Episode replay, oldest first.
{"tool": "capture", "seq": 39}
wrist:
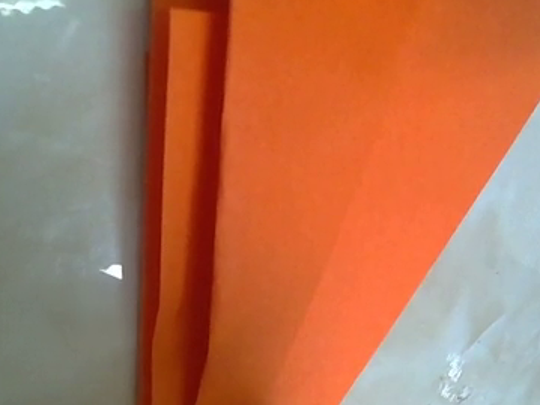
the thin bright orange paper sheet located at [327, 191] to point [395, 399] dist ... 50 mm
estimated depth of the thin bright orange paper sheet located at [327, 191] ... 85 mm
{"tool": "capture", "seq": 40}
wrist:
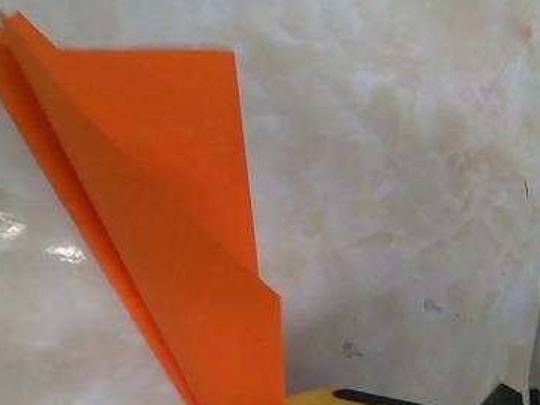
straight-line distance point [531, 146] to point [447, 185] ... 75 mm
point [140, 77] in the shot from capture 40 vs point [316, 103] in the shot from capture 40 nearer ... point [140, 77] in the shot from capture 40
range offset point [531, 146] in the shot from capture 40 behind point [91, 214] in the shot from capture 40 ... 146 mm
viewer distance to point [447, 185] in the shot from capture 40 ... 274 mm
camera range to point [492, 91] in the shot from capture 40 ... 294 mm
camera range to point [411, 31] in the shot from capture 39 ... 89 mm
